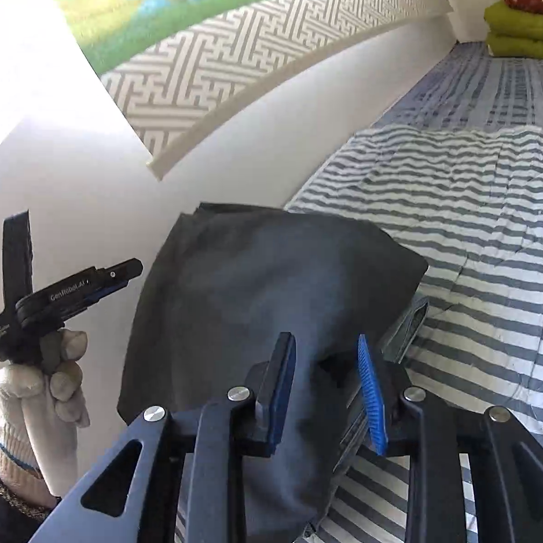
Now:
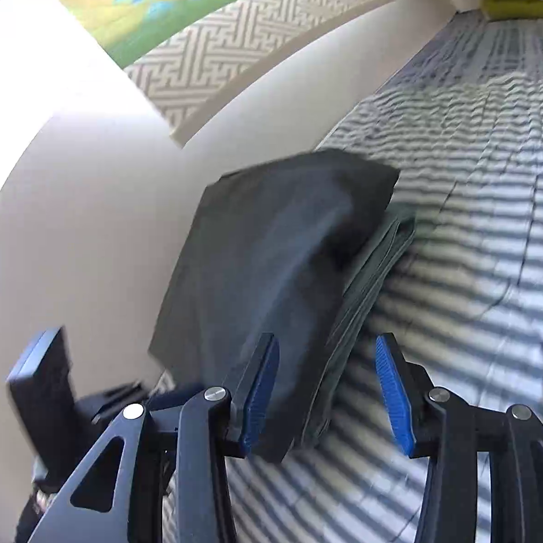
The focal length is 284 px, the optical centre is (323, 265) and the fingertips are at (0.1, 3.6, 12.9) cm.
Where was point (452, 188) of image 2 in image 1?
[464, 262]
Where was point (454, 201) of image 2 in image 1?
[466, 279]
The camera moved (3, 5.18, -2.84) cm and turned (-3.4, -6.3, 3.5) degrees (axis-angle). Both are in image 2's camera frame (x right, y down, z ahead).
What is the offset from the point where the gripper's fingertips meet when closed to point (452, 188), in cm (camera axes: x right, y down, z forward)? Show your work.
Same point in image 1: (464, 262)
Lens distortion: noticeable, but triangulation still works here
Without the rotation = (464, 262) rotated by (3.4, 6.3, -3.5) degrees = (505, 234)
Shift in x = 505 - 452 = 53 px
Pixels from centre = 505 - 323 = 182 px
Depth = (focal length * move right - pixels from centre * move ahead) / shift = (284 * 3 - 182 * (-2.84)) / 53 = (852 - (-516.88)) / 53 = 1368.88 / 53 = 25.8 cm
Right of the camera ≈ 13.1 cm
Down from the camera ≈ -7.9 cm
From the fingertips = (right, down, depth) - fingertips = (13.1, -7.9, 25.8) - (0.1, 3.6, 12.9) = (13.0, -11.5, 12.9) cm
Between the fingers? no
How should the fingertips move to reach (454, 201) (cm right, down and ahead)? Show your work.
Same point in image 1: (466, 279)
Lens distortion: noticeable, but triangulation still works here
Without the rotation = (466, 279) rotated by (3.4, 6.3, -3.5) degrees = (508, 252)
Shift in x = 508 - 454 = 54 px
Pixels from centre = 508 - 323 = 185 px
Depth = (focal length * move right - pixels from centre * move ahead) / shift = (284 * 3 - 185 * (-2.84)) / 54 = (852 - (-525.4)) / 54 = 1377.4 / 54 = 25.5 cm
Right of the camera ≈ 13.0 cm
Down from the camera ≈ -6.4 cm
From the fingertips = (right, down, depth) - fingertips = (13.0, -6.4, 25.5) - (0.1, 3.6, 12.9) = (12.9, -10.0, 12.6) cm
Between the fingers? no
